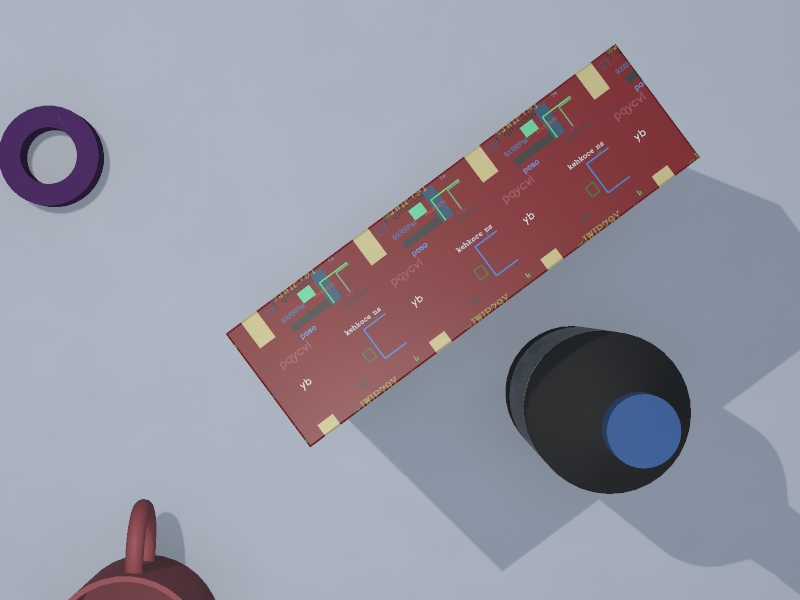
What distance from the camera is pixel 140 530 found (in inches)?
37.17

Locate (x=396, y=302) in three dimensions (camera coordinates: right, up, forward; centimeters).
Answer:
(-0.1, -0.1, 73.0)

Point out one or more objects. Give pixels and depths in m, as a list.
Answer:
- box [462, 245]: 0.730 m
- mug [144, 569]: 0.959 m

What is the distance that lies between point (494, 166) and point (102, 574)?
0.368 meters

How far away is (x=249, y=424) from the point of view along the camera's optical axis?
3.319 ft

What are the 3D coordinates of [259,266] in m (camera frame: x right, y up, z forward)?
(-0.081, 0.019, 1.012)

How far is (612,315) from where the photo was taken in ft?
3.319

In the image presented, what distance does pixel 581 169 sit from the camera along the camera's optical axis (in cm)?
73.0

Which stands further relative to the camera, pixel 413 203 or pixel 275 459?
pixel 275 459

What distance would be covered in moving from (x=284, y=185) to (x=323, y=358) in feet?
0.977

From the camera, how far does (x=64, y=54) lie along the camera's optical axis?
1012 mm

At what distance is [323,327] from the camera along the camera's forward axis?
730 millimetres

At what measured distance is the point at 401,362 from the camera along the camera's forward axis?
730 mm

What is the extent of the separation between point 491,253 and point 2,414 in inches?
15.62

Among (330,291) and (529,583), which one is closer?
(330,291)

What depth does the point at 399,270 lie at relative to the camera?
0.730 meters

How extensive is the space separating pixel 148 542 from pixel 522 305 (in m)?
0.251
